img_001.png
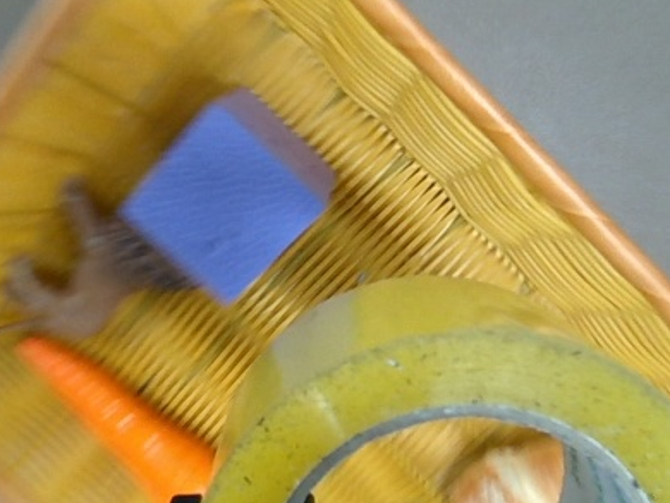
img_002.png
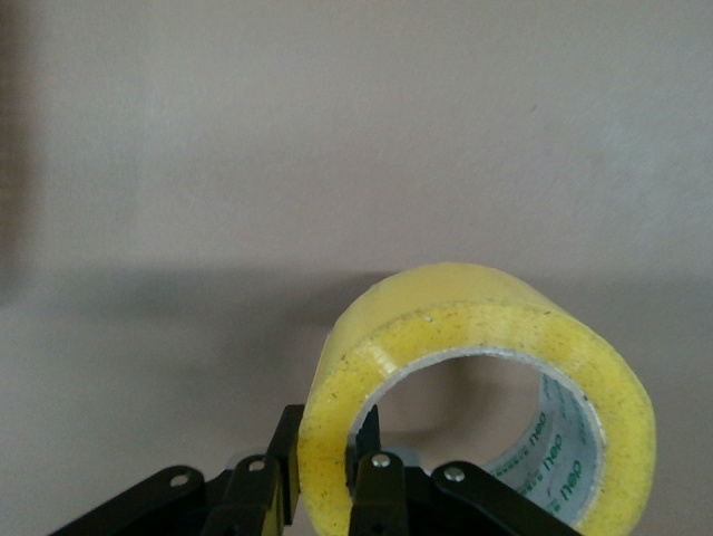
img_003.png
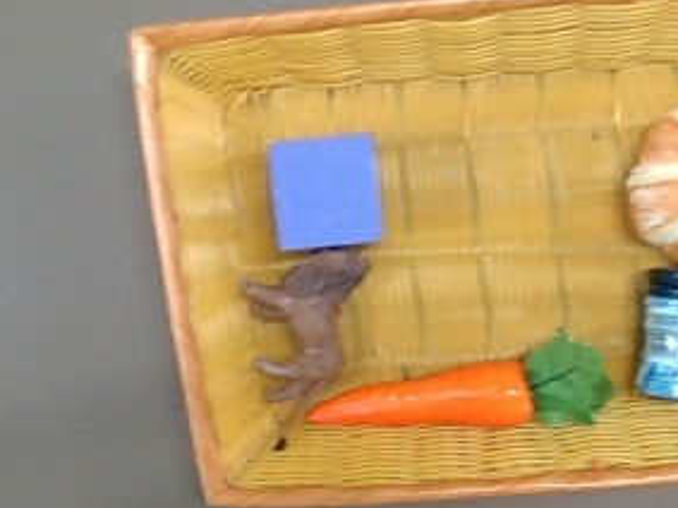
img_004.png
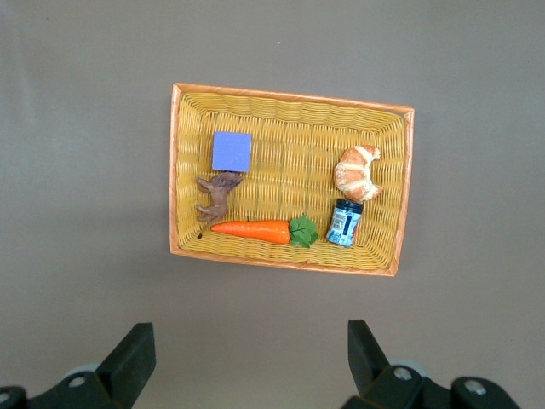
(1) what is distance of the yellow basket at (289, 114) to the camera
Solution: 56.4 cm
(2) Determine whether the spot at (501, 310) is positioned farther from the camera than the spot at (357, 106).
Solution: yes
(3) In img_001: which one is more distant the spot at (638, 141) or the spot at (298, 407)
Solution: the spot at (638, 141)
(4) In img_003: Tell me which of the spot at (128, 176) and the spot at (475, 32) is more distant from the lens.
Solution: the spot at (128, 176)
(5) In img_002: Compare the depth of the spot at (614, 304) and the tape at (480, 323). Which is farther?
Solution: the spot at (614, 304)
